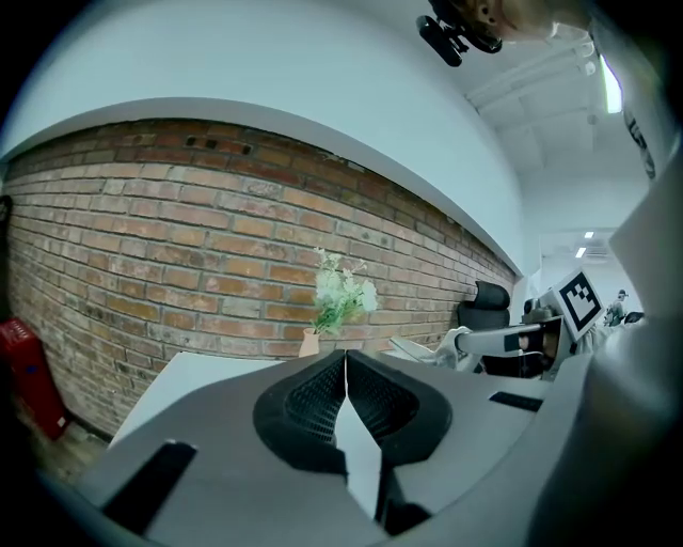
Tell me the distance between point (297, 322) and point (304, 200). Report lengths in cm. 36.9 centimetres
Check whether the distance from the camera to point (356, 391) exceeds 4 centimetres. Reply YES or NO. YES
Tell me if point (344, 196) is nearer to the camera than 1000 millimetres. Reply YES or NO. YES
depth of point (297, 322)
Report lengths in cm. 46.5 centimetres
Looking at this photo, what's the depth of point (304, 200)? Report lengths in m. 0.458 metres
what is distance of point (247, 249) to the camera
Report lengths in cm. 40.0 centimetres
